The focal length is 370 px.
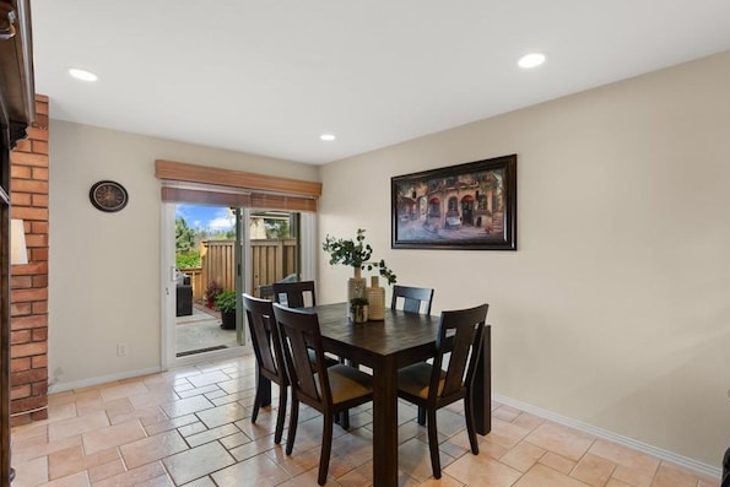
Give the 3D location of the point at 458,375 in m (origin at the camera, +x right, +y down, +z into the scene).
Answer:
(0.57, 0.81, 2.24)

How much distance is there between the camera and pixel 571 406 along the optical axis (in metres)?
2.67

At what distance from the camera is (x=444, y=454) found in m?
2.33

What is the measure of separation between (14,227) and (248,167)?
2.38 m

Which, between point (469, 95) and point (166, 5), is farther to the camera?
point (469, 95)

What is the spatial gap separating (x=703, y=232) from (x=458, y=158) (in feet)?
6.08

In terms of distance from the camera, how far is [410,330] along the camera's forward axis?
2.44m

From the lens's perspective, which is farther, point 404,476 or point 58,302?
point 58,302

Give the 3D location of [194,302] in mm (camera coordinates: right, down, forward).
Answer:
(-2194, 760, 4816)

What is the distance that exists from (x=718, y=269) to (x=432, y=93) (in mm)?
2073

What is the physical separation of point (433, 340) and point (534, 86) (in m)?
1.87

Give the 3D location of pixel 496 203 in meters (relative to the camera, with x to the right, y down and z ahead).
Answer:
(1.11, -0.34, 3.10)

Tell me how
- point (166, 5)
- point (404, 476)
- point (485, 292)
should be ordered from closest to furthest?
point (166, 5) < point (404, 476) < point (485, 292)

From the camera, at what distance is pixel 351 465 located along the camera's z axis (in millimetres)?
2226

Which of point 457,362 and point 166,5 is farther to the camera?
point 457,362

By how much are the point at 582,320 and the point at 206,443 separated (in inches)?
107

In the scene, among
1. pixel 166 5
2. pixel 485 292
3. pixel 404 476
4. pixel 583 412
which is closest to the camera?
pixel 166 5

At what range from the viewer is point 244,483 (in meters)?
2.05

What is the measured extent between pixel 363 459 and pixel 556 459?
120cm

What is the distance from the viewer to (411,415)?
9.47 feet

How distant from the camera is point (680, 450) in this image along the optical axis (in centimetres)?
220

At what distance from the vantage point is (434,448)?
6.86 feet

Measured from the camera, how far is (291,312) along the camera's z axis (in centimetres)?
206
